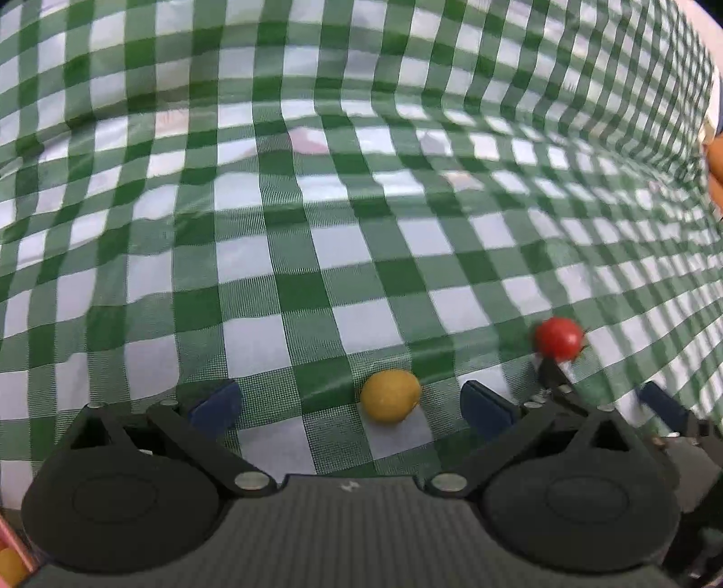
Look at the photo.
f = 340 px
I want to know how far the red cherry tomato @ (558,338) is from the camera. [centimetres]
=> Approx. 18.4 centimetres
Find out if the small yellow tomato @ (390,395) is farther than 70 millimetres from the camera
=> Yes
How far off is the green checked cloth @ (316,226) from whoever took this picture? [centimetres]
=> Approx. 21.6 centimetres
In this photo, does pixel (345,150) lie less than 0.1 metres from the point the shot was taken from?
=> No
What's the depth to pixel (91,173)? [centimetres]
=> Approx. 21.4 centimetres
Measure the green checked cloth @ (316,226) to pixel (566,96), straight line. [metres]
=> Approx. 0.430 metres
